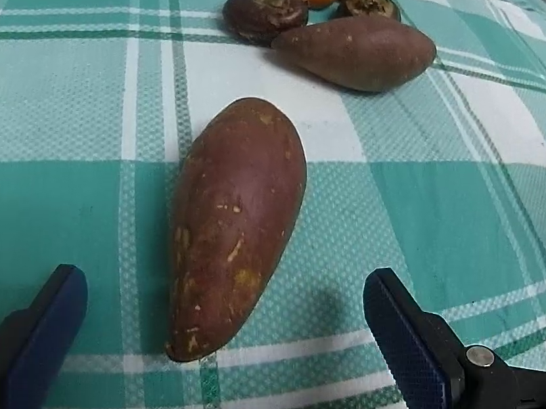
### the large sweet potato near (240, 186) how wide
The real width of the large sweet potato near (240, 186) is roughly 0.033 meters.

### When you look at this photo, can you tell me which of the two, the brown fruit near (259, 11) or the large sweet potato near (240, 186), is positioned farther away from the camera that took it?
Of the brown fruit near (259, 11) and the large sweet potato near (240, 186), the more distant from the viewpoint is the brown fruit.

